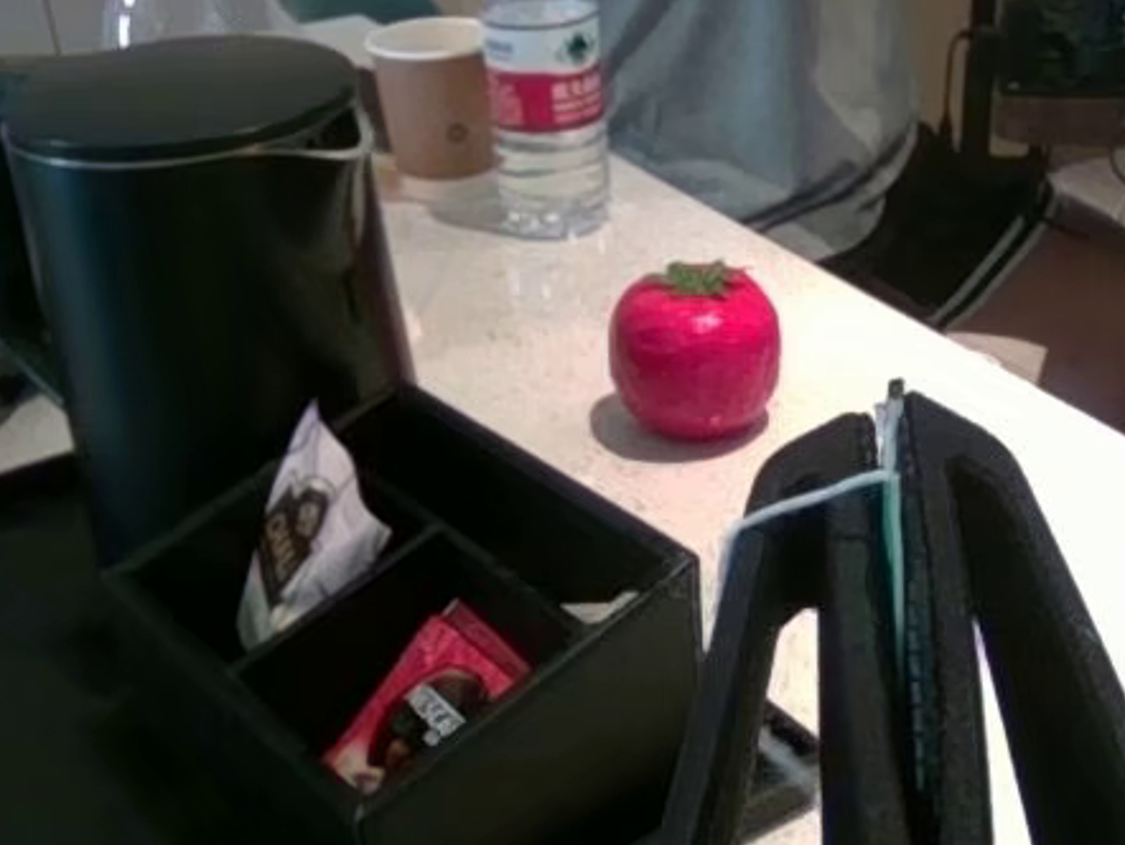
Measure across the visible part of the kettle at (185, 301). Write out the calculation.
True span ≈ 16.3 cm
Edge pixels: (139, 48), (221, 494)
Apparent span = √((221 - 139)² + (494 - 48)²) = 453 px
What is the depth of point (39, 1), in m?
2.095
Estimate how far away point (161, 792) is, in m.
0.541
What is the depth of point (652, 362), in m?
0.714
